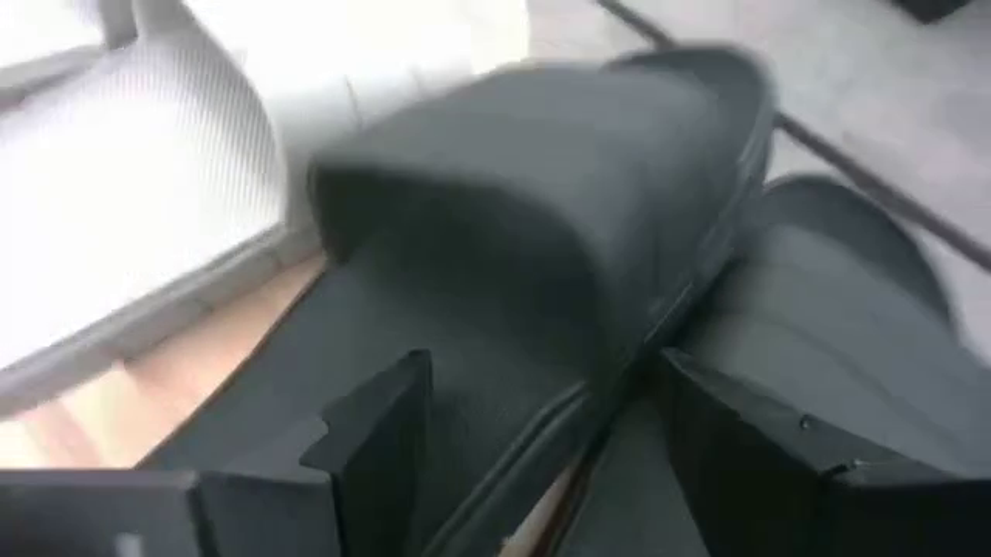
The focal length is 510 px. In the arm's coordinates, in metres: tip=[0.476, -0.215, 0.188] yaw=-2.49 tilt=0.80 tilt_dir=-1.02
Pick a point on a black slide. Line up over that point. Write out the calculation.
Black slide: at (465, 232)
Going straight down, the gripper lands at: (541, 373)
Gap right in the image: about -0.019 m
Gap up in the image: about 0.032 m
Image right, in the arm's axes = (cos(yaw), sin(yaw)) = (cos(-2.49), sin(-2.49)) = (-0.795, -0.606)
Image up, in the arm's axes = (-sin(yaw), cos(yaw)) = (0.606, -0.795)
Move = gap right * image right + gap up * image up = -0.019 * (-0.795, -0.606) + 0.032 * (0.606, -0.795) = (0.034, -0.014) m
New position = tip + move = (0.476, -0.215) + (0.034, -0.014) = (0.510, -0.229) m
Distance to move = sqrt(0.034^2 + (-0.014)^2) = 0.037 m
Lined up to begin with (within 0.02 m)? 0.037 >= 0.02, so no
